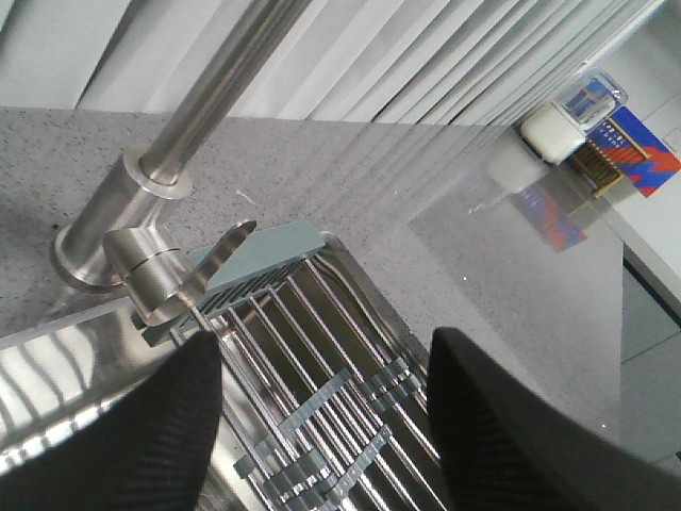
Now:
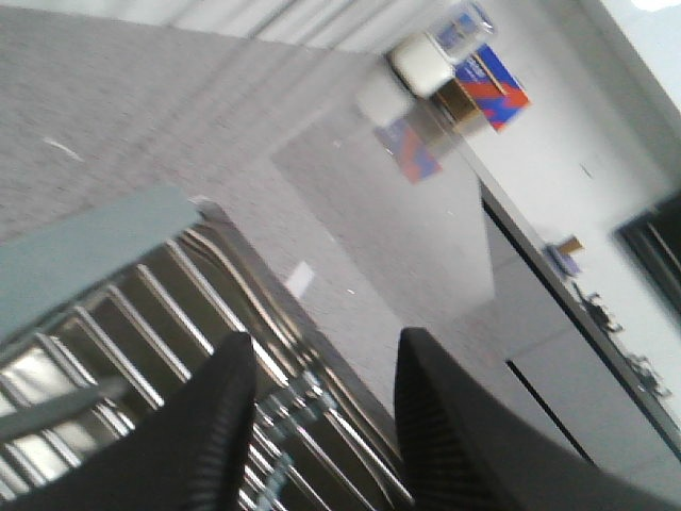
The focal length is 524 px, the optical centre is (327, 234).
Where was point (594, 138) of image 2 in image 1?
out of view
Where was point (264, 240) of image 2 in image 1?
[372, 266]
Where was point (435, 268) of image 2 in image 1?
[545, 313]
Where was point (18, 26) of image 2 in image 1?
[219, 127]
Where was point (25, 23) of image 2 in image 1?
[222, 125]
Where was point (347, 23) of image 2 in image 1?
[463, 104]
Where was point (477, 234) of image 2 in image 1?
[608, 293]
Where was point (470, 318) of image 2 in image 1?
[582, 361]
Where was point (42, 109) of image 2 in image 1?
[231, 175]
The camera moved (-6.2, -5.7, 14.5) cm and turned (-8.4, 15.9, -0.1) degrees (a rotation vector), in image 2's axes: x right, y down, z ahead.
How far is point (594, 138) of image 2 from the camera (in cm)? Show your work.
Same point in image 1: out of view, so can't triangulate
Depth by eye ~ 232.8 cm
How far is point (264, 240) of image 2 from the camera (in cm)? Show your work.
Same point in image 1: (372, 266)
Lens distortion: small
With the camera's turn undone = (372, 266) rotated by (8.4, -15.9, 0.1) degrees = (225, 188)
Shift in y = 188 - 240 = -52 px
Pixels from centre = 188 - 234 = -46 px
Depth = (focal length * move down - pixels from centre * move ahead) / shift = (524 * (-5.7) - (-46) * 14.5) / (-52) = (-2986.8 - (-667)) / (-52) = -2319.8 / (-52) = 44.6 cm
